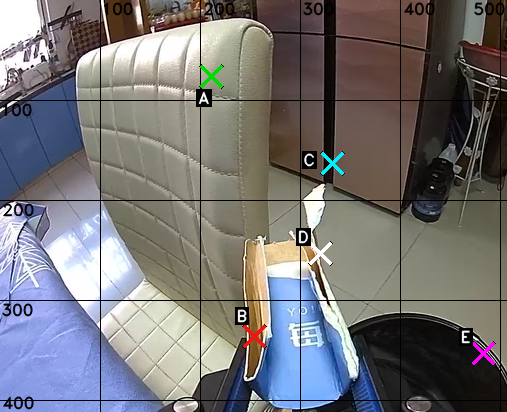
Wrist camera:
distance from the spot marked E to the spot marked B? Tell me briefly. I'd say 285 millimeters.
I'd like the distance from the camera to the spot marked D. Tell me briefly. It's about 1319 millimeters away.
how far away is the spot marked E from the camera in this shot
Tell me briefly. Close to 238 millimeters.
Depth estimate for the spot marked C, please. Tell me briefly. About 1585 millimeters from the camera.
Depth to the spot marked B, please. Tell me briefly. About 104 millimeters.
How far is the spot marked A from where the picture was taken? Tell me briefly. The spot marked A sits about 242 millimeters away.
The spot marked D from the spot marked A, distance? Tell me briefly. About 1162 millimeters, straight-line.
